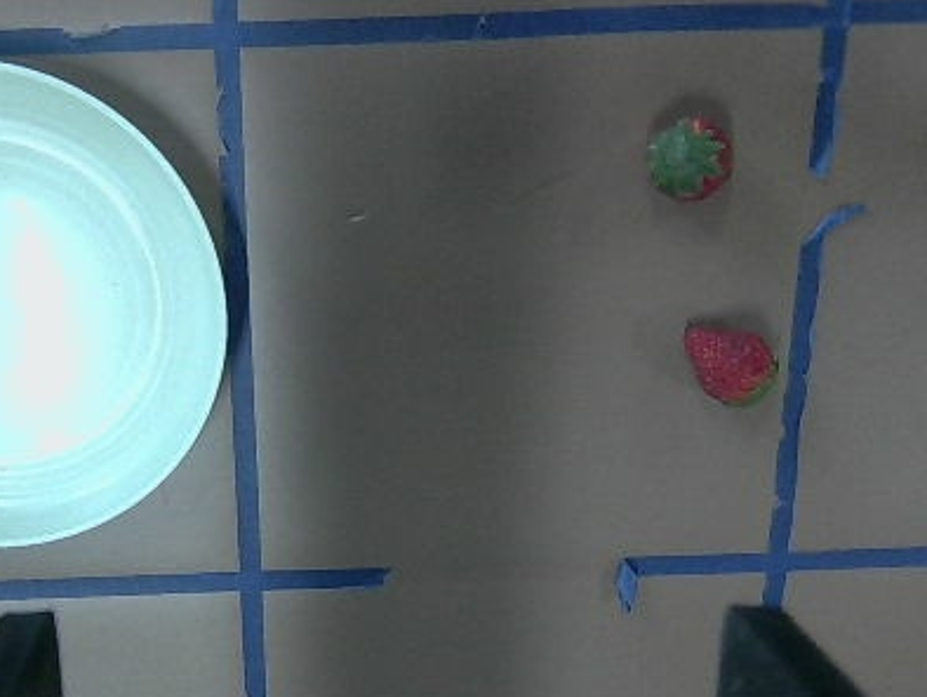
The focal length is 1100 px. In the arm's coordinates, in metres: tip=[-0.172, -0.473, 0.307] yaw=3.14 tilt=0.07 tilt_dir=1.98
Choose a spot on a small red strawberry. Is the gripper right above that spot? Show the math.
Small red strawberry: pixel (737, 368)
Going straight down, the gripper lands at: (331, 264)
Error right in the image ≈ 0.164 m
Error up in the image ≈ -0.042 m
Image right, in the arm's axes = (cos(yaw), sin(yaw)) = (cos(3.14), sin(3.14)) = (-1.000, 0.002)
Image up, in the arm's axes = (-sin(yaw), cos(yaw)) = (-0.002, -1.000)
Move = error right × image right + error up × image up = 0.164 × (-1.000, 0.002) + (-0.042) × (-0.002, -1.000) = (-0.164, 0.042) m
New position = tip + move = (-0.172, -0.473) + (-0.164, 0.042) = (-0.336, -0.431) m
Length of the move = √((-0.164)² + 0.042²) = 0.169 m
Lined up (within 0.02 m)? 0.169 ≥ 0.02, so no
